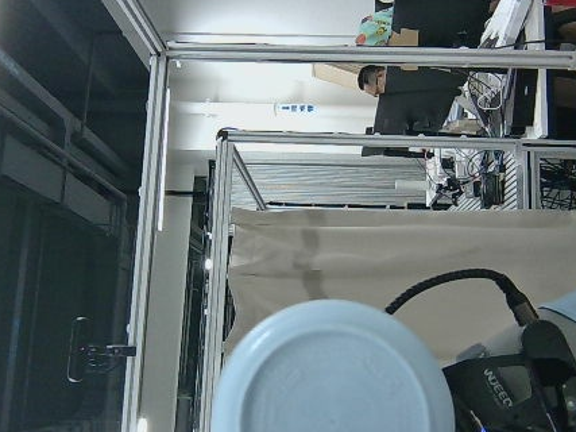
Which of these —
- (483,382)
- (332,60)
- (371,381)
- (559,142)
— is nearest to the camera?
(371,381)

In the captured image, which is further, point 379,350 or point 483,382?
point 483,382

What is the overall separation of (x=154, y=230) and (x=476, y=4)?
1.40 metres

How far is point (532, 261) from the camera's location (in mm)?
1825

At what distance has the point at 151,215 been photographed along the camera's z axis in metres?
1.32

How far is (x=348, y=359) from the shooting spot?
15.6cm

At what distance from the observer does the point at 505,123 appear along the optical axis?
6.782ft

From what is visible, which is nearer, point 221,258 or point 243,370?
point 243,370

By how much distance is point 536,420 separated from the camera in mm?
342

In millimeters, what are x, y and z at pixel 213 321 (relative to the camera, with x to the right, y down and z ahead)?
(-217, 311, 1836)

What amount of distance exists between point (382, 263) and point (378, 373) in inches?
67.95

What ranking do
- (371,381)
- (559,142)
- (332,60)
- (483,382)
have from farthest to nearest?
(559,142) > (332,60) > (483,382) > (371,381)

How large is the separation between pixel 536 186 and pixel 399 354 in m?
1.89

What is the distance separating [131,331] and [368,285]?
81.3 cm

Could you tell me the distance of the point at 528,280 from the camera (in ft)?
5.96

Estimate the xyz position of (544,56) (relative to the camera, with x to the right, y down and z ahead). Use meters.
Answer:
(0.543, -0.339, 1.309)

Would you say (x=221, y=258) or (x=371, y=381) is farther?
(x=221, y=258)

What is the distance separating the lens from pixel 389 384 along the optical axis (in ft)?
0.50

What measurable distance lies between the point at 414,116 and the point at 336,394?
2640 mm

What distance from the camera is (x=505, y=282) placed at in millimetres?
370

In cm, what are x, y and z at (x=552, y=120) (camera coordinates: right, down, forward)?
(81.3, -29.3, 189.5)

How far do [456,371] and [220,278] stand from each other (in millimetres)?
1544

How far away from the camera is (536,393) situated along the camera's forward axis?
33.9 cm
